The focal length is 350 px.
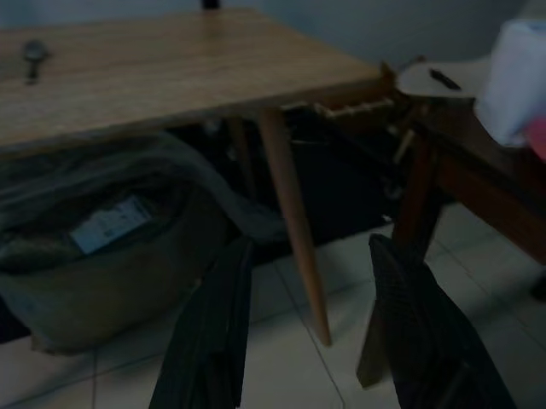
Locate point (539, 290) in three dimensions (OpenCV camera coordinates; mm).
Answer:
(714, 243, 919)

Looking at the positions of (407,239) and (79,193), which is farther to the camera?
(79,193)

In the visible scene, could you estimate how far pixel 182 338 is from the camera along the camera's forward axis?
70mm

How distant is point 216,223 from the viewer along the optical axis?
934 mm

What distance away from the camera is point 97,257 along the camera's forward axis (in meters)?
0.674

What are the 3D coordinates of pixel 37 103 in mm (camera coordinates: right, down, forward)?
(-294, -121, 425)

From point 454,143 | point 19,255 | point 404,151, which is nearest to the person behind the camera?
point 454,143

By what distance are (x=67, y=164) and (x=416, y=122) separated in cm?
74.0

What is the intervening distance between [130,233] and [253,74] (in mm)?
421

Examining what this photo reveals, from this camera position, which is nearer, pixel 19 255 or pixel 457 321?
pixel 457 321

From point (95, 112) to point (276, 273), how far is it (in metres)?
0.761

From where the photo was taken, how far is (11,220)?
26.82 inches

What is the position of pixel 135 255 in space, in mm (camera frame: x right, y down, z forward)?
(-284, 112, 704)

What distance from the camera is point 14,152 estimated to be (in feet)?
1.194

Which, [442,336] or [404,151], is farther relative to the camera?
[404,151]

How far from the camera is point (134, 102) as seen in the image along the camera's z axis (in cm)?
42.2

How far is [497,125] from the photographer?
0.351m

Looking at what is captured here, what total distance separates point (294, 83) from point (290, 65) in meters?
0.066

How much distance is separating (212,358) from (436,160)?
1.265 ft

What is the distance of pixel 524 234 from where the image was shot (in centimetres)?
33.1

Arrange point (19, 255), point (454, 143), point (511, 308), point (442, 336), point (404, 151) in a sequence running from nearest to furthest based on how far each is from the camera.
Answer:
point (442, 336), point (454, 143), point (19, 255), point (511, 308), point (404, 151)

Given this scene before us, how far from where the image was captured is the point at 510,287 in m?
0.951

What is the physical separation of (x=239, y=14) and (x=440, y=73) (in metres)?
0.825
